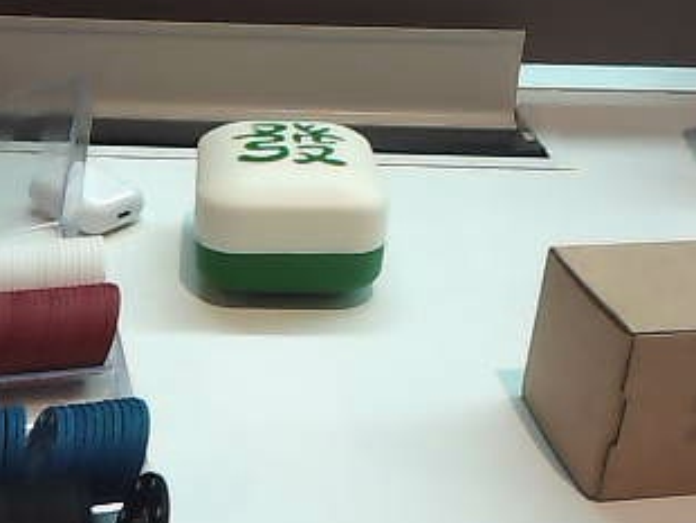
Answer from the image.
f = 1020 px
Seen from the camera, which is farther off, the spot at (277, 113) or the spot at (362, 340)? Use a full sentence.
Comparing the spot at (362, 340) and the spot at (277, 113), the more distant object is the spot at (277, 113).

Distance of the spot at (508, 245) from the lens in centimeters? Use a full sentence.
The spot at (508, 245) has a depth from the camera of 53.9 centimeters.

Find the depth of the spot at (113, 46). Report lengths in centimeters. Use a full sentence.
The photo places the spot at (113, 46) at a depth of 68.8 centimeters.

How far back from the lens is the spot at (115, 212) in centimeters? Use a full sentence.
In camera coordinates, the spot at (115, 212) has a depth of 51.2 centimeters.

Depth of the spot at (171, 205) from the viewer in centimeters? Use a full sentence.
From the lens, the spot at (171, 205) is about 55.6 centimeters away.

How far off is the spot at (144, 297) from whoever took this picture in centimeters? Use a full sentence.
As far as I can tell, the spot at (144, 297) is 46.4 centimeters from the camera.

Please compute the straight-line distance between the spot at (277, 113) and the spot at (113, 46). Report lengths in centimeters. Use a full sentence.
From the spot at (277, 113) to the spot at (113, 46) it is 12.1 centimeters.

